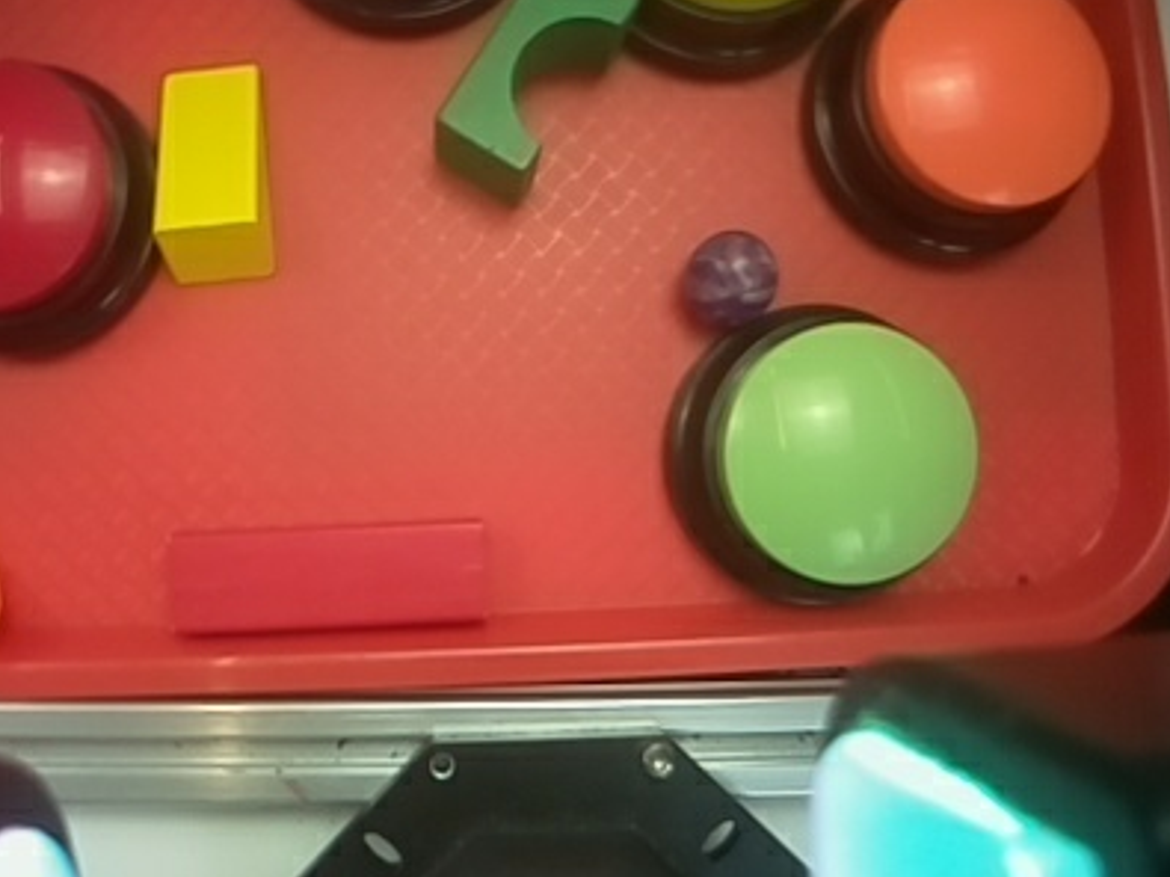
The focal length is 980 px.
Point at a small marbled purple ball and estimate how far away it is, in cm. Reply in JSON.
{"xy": [733, 277], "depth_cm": 27.1}
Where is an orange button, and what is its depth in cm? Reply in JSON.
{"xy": [981, 96], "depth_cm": 26.2}
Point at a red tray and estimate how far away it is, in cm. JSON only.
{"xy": [537, 410], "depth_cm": 29.4}
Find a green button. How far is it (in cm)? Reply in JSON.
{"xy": [830, 445], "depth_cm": 25.8}
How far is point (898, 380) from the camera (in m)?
0.260
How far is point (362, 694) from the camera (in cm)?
28.9
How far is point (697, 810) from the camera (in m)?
0.266
